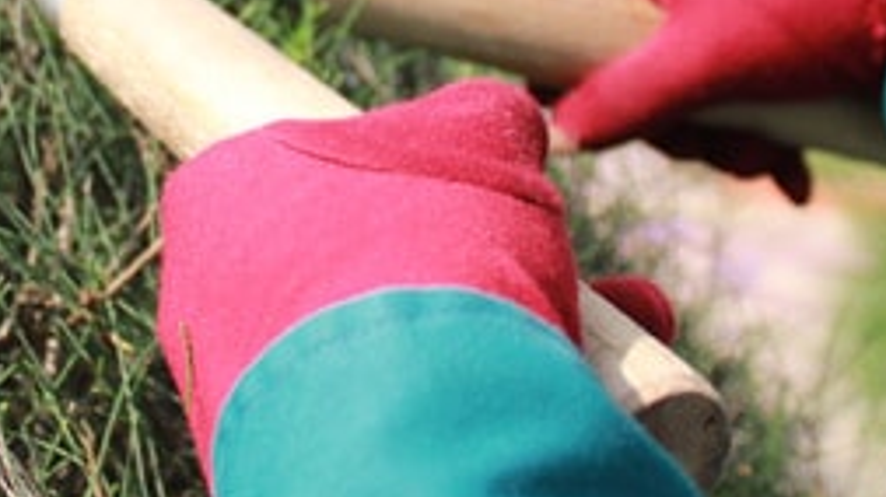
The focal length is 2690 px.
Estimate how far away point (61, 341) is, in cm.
72.7
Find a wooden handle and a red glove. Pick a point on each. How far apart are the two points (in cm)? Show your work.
Wooden handle: pixel (264, 85), depth ≈ 71.1 cm
Red glove: pixel (362, 229), depth ≈ 64.7 cm
Offset across the image ≈ 3.7 cm
Depth offset = 71.1 - 64.7 = 6.4 cm
Total distance = √(offset across the image² + depth offset²) = √(3.7² + 6.4²) = 7.4 cm
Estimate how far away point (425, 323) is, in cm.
61.7
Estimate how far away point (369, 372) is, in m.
0.61
